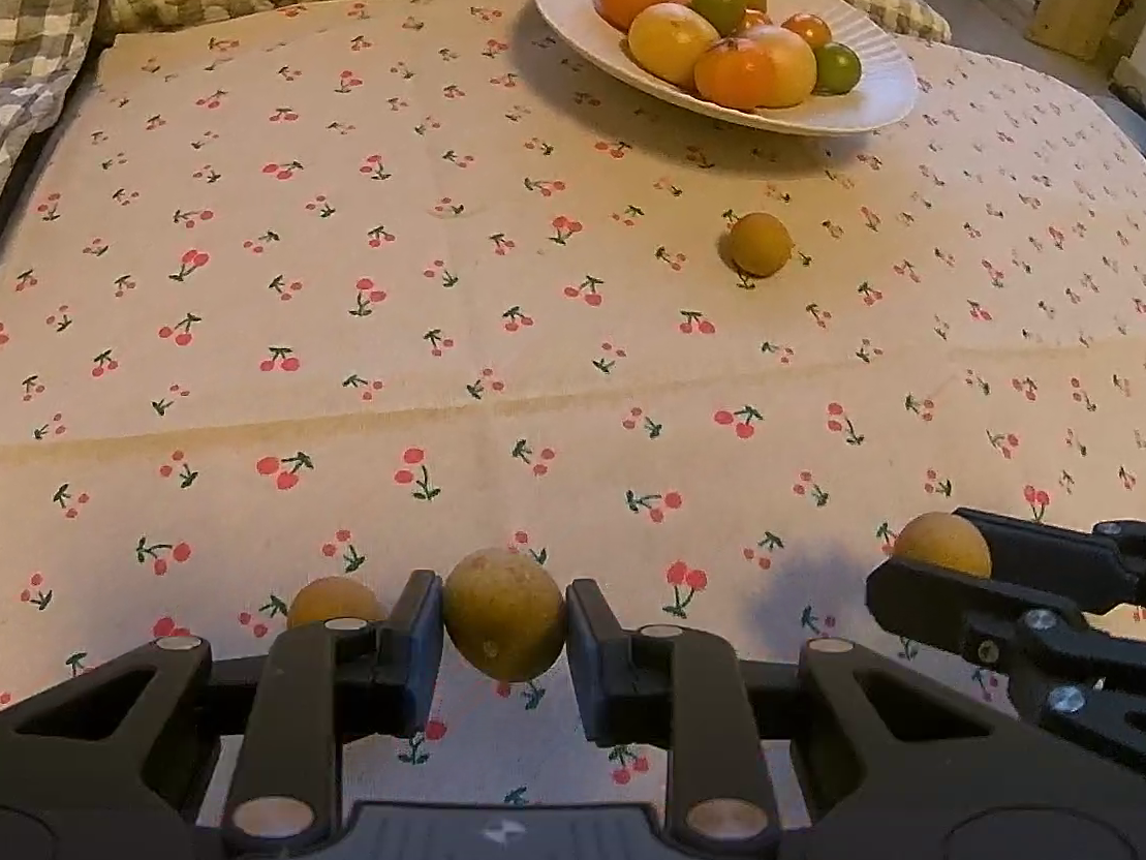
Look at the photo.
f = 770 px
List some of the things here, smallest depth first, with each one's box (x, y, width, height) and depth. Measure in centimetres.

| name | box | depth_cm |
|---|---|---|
| yellow fruit | [443, 549, 124, 133] | 13.8 |
| yellow fruit | [891, 512, 101, 66] | 15.7 |
| yellow fruit | [726, 212, 67, 66] | 29.0 |
| orange tomato | [693, 38, 83, 73] | 31.3 |
| yellow fruit | [626, 2, 93, 85] | 33.7 |
| yellow fruit | [739, 26, 78, 83] | 33.8 |
| green fruit | [815, 41, 47, 54] | 34.5 |

